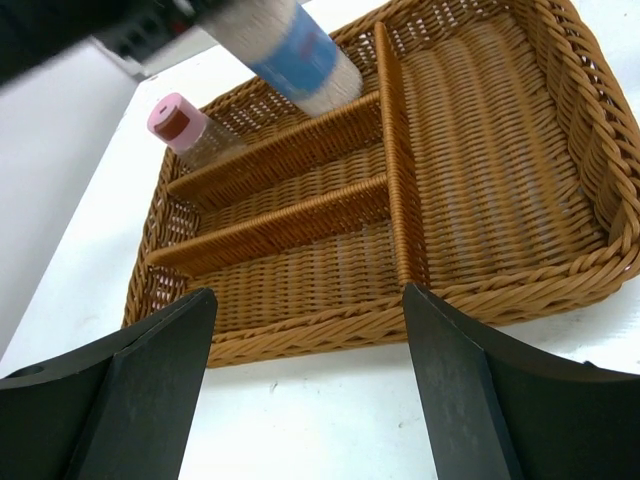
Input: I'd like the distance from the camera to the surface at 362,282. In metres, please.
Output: About 0.305 m.
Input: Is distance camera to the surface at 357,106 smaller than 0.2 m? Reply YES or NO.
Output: NO
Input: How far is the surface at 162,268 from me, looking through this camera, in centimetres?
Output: 39.3 cm.
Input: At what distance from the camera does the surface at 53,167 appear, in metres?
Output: Maybe 0.727 m.
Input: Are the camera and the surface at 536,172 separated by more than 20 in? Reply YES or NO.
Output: NO
